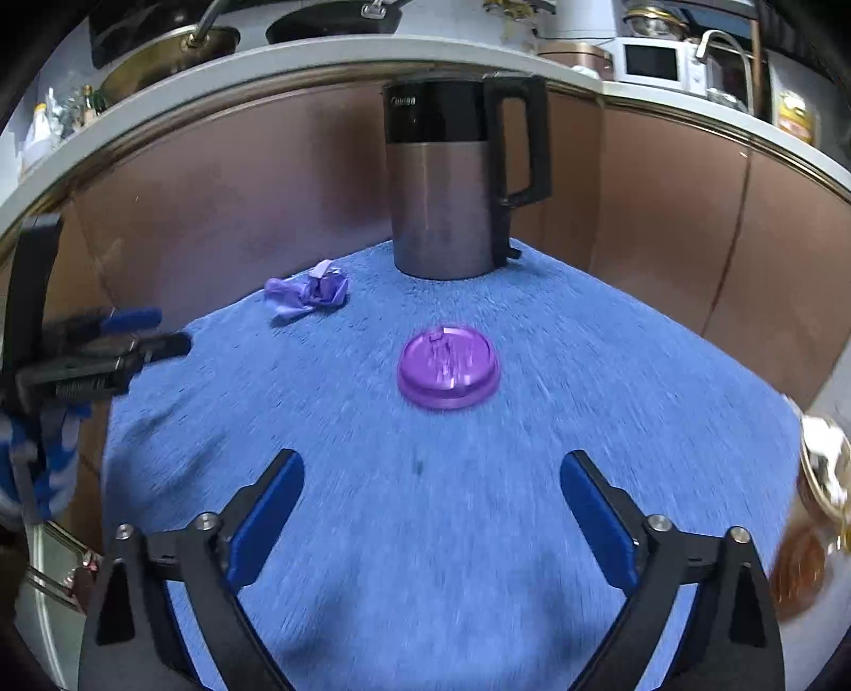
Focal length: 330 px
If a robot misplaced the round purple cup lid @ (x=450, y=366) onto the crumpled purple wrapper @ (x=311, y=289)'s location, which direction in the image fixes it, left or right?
right

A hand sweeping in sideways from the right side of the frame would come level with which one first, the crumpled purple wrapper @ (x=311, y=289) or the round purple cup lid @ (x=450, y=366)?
the round purple cup lid

